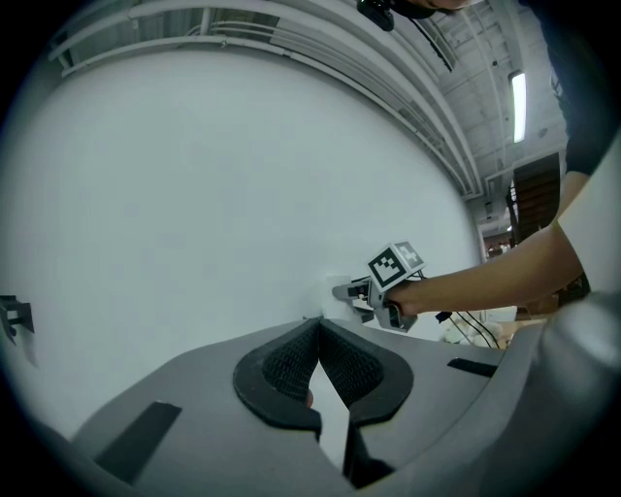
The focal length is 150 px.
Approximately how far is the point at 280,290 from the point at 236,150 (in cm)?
39.6

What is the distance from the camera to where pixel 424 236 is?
0.73 metres

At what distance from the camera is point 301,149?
1.451 feet

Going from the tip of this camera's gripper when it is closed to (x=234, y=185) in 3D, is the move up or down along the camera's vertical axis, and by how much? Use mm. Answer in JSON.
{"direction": "up", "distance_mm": 207}

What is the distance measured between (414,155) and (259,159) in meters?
1.37

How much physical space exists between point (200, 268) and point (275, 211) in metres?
0.22

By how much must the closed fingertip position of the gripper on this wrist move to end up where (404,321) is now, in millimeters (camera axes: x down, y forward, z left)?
(86, 122, -164)

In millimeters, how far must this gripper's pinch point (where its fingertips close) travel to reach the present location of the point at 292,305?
246

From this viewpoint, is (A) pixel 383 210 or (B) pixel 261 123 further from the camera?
(A) pixel 383 210

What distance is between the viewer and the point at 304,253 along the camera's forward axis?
375 mm

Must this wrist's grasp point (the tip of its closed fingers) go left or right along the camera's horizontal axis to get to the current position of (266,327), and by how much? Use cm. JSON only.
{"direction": "left", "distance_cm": 11.2}

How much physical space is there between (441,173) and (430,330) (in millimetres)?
2010

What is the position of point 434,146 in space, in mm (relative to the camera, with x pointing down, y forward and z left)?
(-1258, 1272, -1498)

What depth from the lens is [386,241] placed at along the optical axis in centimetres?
54.3

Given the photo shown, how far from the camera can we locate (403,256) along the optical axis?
21.4cm

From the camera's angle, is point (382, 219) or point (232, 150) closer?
point (232, 150)

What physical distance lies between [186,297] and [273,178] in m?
0.36

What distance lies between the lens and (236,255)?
0.30 metres

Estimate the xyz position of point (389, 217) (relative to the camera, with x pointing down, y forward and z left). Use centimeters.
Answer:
(-13.1, 58.9, -33.5)

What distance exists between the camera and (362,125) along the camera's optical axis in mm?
703

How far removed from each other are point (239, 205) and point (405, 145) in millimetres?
1399

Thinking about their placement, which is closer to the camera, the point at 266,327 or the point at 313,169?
the point at 266,327

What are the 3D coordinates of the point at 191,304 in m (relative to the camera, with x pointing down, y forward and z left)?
(0.115, 0.236, 0.245)

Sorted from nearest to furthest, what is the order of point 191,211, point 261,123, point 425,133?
1. point 191,211
2. point 261,123
3. point 425,133

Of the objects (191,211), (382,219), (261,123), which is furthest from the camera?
(382,219)

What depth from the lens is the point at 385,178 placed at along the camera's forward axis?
65.4 cm

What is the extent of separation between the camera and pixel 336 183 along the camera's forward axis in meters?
0.48
